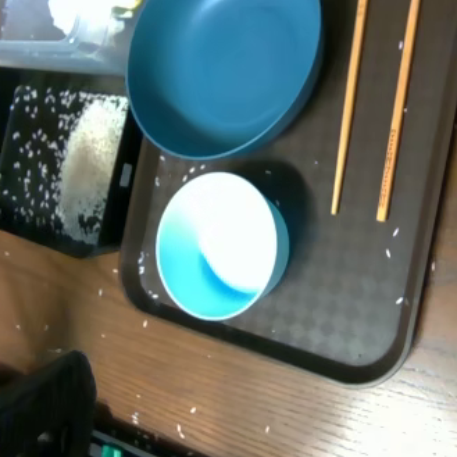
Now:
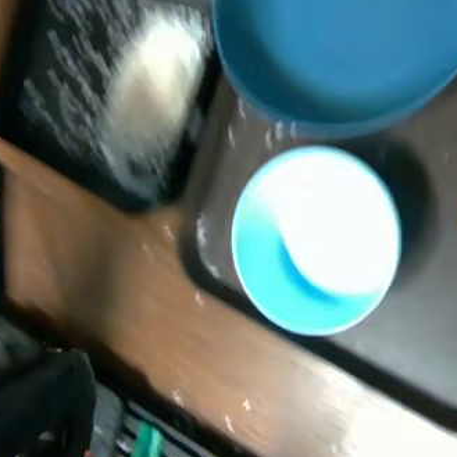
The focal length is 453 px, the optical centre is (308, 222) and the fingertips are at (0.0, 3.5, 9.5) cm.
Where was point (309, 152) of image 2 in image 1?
[204, 178]
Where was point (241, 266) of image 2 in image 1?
[166, 280]
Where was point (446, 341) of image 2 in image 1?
[336, 311]
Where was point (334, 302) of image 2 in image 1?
[246, 297]
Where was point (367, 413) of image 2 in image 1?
[289, 391]
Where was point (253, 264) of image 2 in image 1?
[178, 278]
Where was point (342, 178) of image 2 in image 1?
[232, 194]
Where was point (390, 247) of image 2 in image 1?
[278, 241]
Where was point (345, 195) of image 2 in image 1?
[236, 207]
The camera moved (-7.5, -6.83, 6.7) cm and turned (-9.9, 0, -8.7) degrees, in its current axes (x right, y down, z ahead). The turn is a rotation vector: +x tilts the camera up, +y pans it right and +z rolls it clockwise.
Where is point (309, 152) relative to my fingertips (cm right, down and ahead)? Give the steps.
In image 1: (204, 178)
Lens distortion: small
With the camera's turn undone = (204, 178) rotated by (9.9, 0, 8.7) degrees = (215, 81)
Shift in x = 215 − 309 = -94 px
Pixels from centre = 215 − 308 = -93 px
Depth = (focal length × move right − pixels from centre × move ahead) / shift = (453 × (-7.5) − (-93) × 6.7) / (-94) = (-3397.5 − (-623.1)) / (-94) = -2774.4 / (-94) = 29.5 cm
Right of the camera = (x − centre x) × depth / focal length = (309 − 308) × 29.5 / 453 = 0.1 cm
Down from the camera = (y − centre y) × depth / focal length = (152 − 222) × 29.5 / 453 = -4.6 cm
Offset = (right, down, depth) − fingertips = (0.1, -4.6, 29.5) − (0.0, 3.5, 9.5) = (0.1, -8.1, 20.0) cm
Is that point where the fingertips would close? no
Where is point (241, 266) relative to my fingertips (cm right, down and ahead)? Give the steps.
In image 1: (166, 280)
Lens distortion: small
With the camera's turn undone = (166, 280) rotated by (9.9, 0, 8.7) degrees = (165, 180)
Shift in y = 180 − 266 = -86 px
Pixels from centre = 180 − 222 = -42 px
Depth = (focal length × move down − pixels from centre × move ahead) / shift = (453 × (-6.83) − (-42) × 6.7) / (-86) = (-3093.99 − (-281.4)) / (-86) = -2812.59 / (-86) = 32.7 cm
Right of the camera = (x − centre x) × depth / focal length = (241 − 308) × 32.7 / 453 = -4.8 cm
Down from the camera = (y − centre y) × depth / focal length = (266 − 222) × 32.7 / 453 = 3.2 cm
Offset = (right, down, depth) − fingertips = (-4.8, 3.2, 32.7) − (0.0, 3.5, 9.5) = (-4.8, -0.3, 23.2) cm
Is that point where the fingertips would close? no
